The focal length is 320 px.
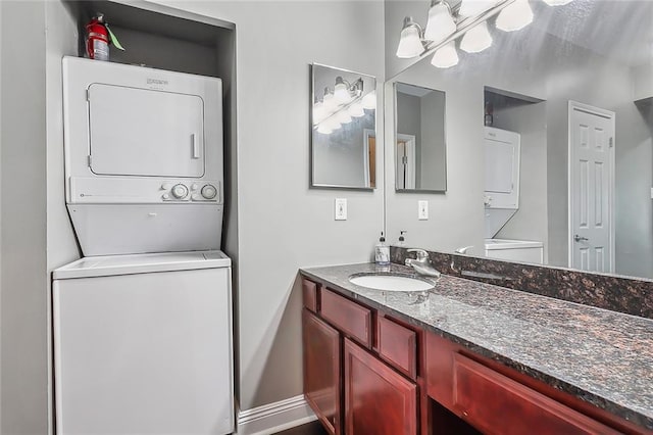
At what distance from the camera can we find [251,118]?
1.68 m

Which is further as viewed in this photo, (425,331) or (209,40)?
(209,40)

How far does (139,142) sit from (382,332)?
1.46m

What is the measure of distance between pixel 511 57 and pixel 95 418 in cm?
238

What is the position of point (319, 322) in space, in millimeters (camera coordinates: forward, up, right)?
(1584, -524, -33)

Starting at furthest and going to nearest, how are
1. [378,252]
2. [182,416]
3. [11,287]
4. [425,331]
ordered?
[378,252] > [182,416] > [11,287] > [425,331]

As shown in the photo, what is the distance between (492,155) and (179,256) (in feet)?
5.51

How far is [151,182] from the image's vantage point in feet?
5.26

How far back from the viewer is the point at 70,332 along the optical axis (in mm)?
1312

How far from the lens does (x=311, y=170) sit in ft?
5.97

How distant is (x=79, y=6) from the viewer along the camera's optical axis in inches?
65.0

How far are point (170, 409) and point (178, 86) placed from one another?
1599mm

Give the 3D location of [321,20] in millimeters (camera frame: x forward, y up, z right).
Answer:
(1856, 1154, -27)

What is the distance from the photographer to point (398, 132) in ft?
6.67

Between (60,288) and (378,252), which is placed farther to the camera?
(378,252)

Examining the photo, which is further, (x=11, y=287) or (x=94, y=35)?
(x=94, y=35)

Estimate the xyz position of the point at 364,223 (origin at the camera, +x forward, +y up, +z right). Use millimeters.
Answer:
(1979, -35, 240)

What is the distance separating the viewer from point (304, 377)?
180cm

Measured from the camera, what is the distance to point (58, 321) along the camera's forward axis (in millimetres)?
1293

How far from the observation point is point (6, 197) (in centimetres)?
123

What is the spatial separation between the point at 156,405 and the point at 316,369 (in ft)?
2.48

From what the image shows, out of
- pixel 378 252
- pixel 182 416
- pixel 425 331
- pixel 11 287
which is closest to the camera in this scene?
pixel 425 331

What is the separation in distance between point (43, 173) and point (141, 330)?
2.52 ft
